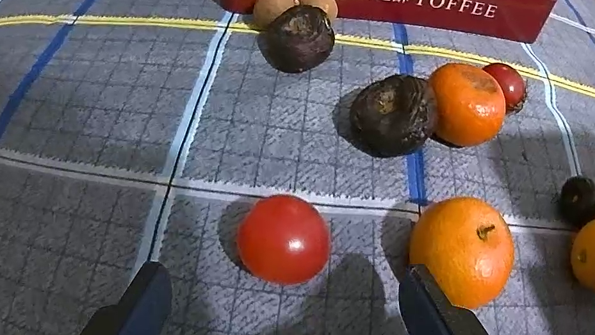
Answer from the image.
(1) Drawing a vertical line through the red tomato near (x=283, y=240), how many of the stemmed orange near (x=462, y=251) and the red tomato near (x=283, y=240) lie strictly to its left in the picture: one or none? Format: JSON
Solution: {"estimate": "none"}
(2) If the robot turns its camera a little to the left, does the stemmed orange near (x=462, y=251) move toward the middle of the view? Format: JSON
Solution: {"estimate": "no"}
